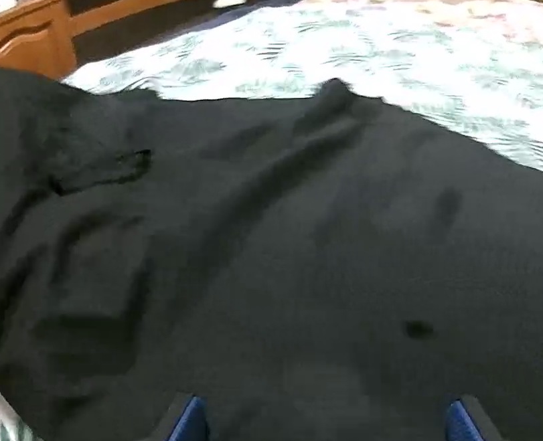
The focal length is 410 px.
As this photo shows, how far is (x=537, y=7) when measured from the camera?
1056 millimetres

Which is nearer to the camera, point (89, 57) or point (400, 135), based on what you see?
point (400, 135)

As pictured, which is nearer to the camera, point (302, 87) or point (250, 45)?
point (302, 87)

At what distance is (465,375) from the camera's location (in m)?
0.12

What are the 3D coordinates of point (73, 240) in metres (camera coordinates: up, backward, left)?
(-0.006, -0.188, 0.098)

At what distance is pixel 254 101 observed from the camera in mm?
341

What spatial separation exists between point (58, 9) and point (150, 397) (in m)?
1.41

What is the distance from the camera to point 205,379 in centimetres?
13.7

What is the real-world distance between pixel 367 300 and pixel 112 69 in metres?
0.72

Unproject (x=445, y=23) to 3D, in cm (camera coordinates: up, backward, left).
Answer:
(52.5, -90.5, -41.8)

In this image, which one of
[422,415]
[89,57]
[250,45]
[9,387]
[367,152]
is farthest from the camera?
[89,57]

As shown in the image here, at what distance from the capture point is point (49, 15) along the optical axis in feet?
3.54

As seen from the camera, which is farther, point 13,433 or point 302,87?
point 302,87

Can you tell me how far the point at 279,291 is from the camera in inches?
6.67

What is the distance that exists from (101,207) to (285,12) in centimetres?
95.5

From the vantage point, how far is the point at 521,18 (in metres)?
0.99

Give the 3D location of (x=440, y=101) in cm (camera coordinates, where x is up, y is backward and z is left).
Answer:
(13.5, -40.8, -17.7)

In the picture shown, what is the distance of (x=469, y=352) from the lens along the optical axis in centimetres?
13.2

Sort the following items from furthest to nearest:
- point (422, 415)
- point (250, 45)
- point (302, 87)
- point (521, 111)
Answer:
point (250, 45)
point (302, 87)
point (521, 111)
point (422, 415)

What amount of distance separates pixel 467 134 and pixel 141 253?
0.30 meters

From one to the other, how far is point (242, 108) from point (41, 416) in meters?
0.27

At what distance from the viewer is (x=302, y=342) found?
5.82 inches

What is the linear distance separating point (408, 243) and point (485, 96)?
1.108 feet
